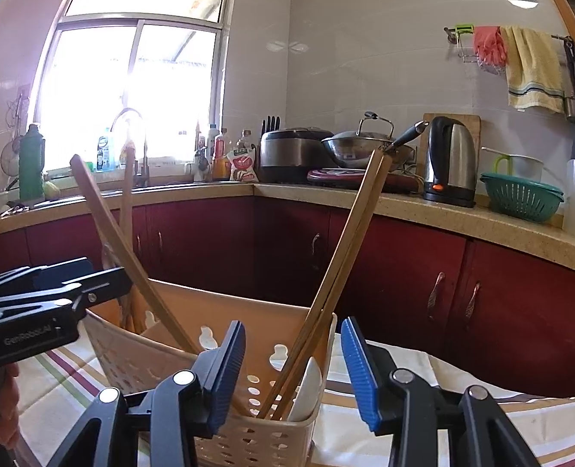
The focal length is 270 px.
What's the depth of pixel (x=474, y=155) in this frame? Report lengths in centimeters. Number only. 54.0
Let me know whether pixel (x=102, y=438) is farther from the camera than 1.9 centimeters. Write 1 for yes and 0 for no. 1
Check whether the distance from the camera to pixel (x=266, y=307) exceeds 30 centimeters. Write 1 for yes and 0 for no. 0
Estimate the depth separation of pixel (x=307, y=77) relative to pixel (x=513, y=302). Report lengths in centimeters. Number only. 111.1
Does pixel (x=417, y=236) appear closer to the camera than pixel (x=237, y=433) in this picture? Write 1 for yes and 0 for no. 0
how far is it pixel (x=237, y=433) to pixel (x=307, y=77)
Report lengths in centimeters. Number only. 172.4
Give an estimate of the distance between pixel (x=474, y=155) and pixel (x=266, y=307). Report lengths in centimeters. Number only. 67.9
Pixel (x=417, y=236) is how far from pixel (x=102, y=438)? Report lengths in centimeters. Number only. 53.4
